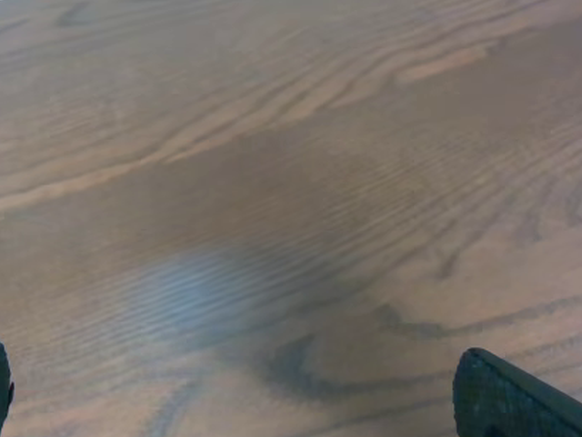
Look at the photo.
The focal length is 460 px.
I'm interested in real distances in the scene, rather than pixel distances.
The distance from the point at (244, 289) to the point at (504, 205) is 0.204 m.
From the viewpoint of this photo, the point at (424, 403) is 0.286 m away.
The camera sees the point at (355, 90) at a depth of 0.434 m.
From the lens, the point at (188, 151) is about 0.390 m away.
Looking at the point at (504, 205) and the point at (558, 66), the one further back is the point at (558, 66).
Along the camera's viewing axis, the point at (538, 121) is 0.415 m out.
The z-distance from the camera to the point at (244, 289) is 0.321 m.
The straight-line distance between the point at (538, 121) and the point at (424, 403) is 0.263 m.
